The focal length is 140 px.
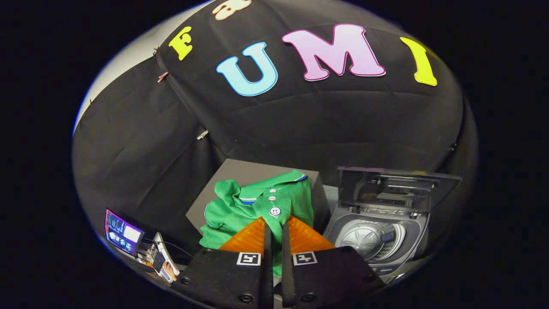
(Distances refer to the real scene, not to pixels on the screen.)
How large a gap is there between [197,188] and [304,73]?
1.308 meters

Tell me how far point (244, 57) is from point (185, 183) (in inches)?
46.69

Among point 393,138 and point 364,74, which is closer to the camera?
point 364,74

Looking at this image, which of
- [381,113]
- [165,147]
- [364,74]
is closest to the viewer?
[364,74]

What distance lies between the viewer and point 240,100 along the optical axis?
2.433ft

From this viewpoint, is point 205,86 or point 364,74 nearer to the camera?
point 364,74

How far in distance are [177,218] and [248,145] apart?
1.047 metres

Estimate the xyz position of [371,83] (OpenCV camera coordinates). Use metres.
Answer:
(0.399, -0.362, 0.405)

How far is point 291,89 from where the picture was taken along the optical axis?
59.1cm

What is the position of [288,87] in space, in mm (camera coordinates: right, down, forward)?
(50, -381, 587)

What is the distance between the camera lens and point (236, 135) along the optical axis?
1.069 m

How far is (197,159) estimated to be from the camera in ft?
3.603

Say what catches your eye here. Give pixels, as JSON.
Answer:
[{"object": "black cloth wall", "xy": [141, 141]}, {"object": "small top-loading washing machine", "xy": [377, 236]}, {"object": "lit screen", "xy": [123, 232]}, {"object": "green polo shirt", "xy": [257, 201]}, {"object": "dark grey box", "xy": [240, 169]}]

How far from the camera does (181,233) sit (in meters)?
0.865

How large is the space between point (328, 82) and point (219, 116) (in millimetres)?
790

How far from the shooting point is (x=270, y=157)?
1167 millimetres

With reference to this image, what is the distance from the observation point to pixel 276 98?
2.176 ft

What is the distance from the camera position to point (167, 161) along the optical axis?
2.842 ft
